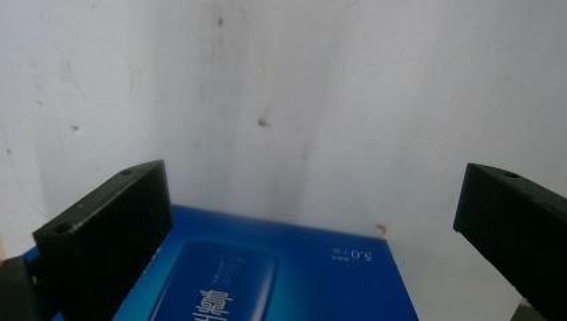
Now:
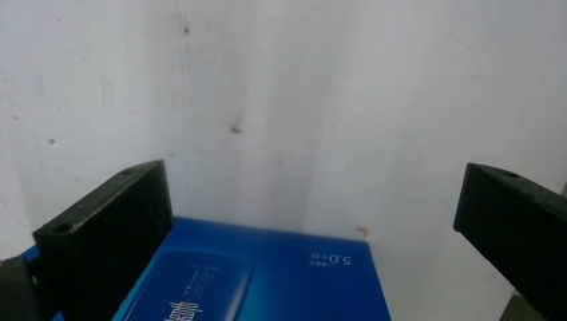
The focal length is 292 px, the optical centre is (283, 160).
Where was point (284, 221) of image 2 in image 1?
[304, 216]
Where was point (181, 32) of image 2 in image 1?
[214, 23]
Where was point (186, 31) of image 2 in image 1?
[220, 22]
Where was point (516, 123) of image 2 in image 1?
[540, 126]
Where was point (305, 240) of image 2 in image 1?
[325, 235]
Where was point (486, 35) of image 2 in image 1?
[516, 38]
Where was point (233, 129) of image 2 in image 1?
[260, 122]
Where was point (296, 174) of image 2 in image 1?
[319, 169]
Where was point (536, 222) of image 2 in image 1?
on the gripper
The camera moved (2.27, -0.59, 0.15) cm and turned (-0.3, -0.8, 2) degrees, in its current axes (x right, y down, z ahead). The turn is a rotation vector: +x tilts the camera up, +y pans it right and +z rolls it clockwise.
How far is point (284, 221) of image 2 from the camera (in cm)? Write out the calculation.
In image 1: (304, 216)
Lens distortion: small
Without the rotation = (304, 216) rotated by (0.3, 0.8, -2) degrees = (310, 214)
Disparity in x = 310 - 284 = 26 px
Pixels from centre = 310 - 283 = 27 px
Depth = (focal length · move right - pixels from centre · move ahead) / disparity = (292 · 2.27 - 27 · 0.15) / 26 = (662.84 - 4.05) / 26 = 658.79 / 26 = 25.3 cm
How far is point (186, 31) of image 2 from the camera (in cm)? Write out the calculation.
In image 1: (220, 22)
Lens distortion: small
Without the rotation = (220, 22) rotated by (0.3, 0.8, -2) degrees = (219, 23)
Disparity in x = 219 - 186 = 33 px
Pixels from centre = 219 - 283 = -64 px
Depth = (focal length · move right - pixels from centre · move ahead) / disparity = (292 · 2.27 - (-64) · 0.15) / 33 = (662.84 - (-9.6)) / 33 = 672.44 / 33 = 20.4 cm
